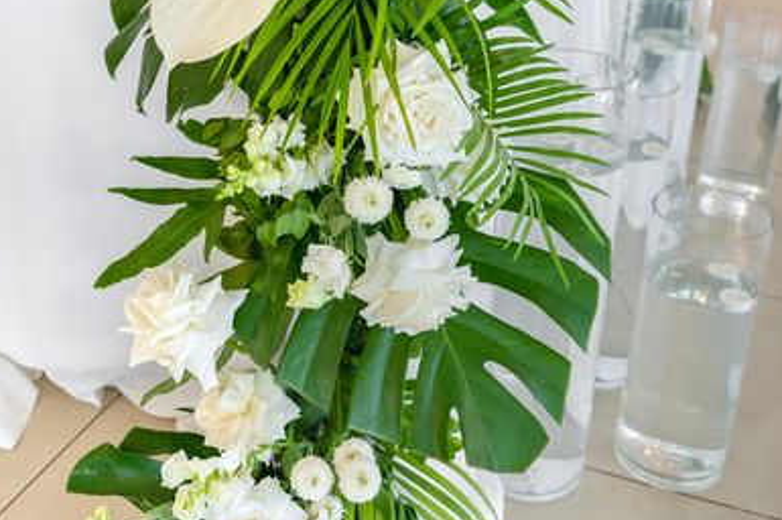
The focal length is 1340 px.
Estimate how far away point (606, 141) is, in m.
1.316
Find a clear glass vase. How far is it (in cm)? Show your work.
Pixel: (602, 204)
Opposite edges: (545, 500), (606, 57)
Apparent size = sqrt((606 - 545)^2 + (500 - 57)^2) = 447 px
Physical size ≈ 45.5 cm
Depth = focal length * physical size / apparent size = 1340 * 45.5 / 447 = 136.4 cm
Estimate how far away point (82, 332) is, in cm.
153.2
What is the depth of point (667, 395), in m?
1.446
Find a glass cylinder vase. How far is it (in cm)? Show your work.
Pixel: (693, 336)
Opposite edges: (665, 486), (718, 189)
Apparent size = sqrt((718 - 665)^2 + (486 - 189)^2) = 302 px
Physical size ≈ 32.3 cm
Depth = focal length * physical size / apparent size = 1340 * 32.3 / 302 = 143.3 cm
